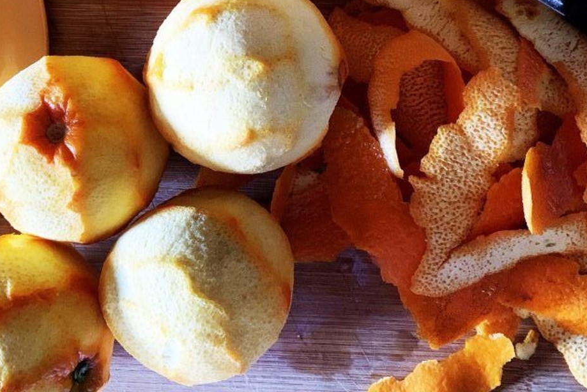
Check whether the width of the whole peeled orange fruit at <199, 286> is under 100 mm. Yes.
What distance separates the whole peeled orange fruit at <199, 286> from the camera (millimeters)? 450 mm.
